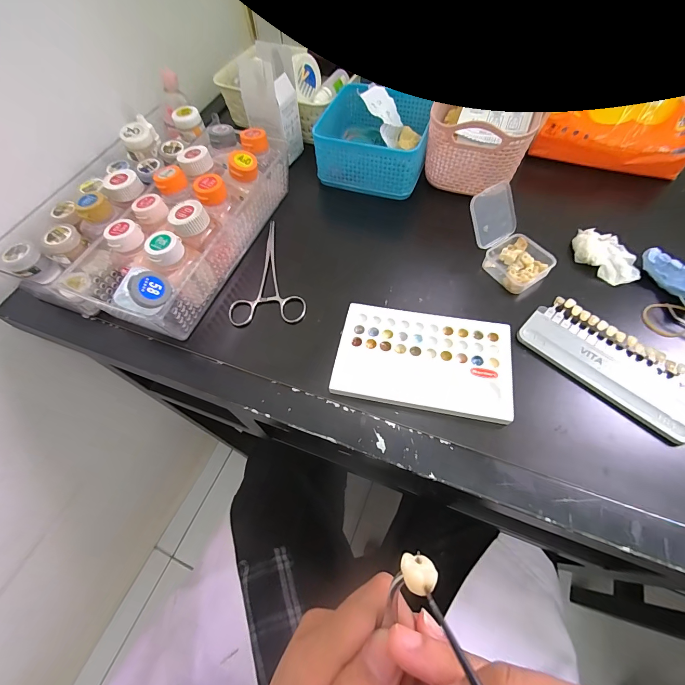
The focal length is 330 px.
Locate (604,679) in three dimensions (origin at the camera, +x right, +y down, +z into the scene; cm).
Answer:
(55.5, 71.3, 70.6)

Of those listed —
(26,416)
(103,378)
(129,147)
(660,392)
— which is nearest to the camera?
(660,392)

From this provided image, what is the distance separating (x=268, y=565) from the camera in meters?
0.345

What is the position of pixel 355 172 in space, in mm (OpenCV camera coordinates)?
(16, -208, 408)

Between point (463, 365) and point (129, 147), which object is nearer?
point (463, 365)

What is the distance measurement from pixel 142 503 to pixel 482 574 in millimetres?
689

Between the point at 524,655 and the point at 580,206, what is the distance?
530 millimetres

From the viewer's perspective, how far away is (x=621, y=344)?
0.303m

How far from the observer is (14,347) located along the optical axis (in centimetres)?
40.8

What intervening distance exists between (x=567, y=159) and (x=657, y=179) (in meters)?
0.114

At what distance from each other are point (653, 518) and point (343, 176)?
43.7cm

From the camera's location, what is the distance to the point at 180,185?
34.4cm

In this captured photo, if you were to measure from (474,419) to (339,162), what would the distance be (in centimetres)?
33.0

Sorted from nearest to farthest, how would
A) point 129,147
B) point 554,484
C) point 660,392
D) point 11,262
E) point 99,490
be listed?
point 554,484 → point 660,392 → point 11,262 → point 129,147 → point 99,490

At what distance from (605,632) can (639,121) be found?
0.995 metres

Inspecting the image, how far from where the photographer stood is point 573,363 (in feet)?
0.983

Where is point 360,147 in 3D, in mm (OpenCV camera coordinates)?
(21, -225, 386)

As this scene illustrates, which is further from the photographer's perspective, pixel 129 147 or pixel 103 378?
pixel 103 378

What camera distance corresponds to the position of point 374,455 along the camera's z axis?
26.9cm

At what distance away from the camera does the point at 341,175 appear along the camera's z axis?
0.417m

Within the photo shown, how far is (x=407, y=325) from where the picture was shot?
318 mm

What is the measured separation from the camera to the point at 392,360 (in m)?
0.305

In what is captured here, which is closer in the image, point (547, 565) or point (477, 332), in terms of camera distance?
point (477, 332)
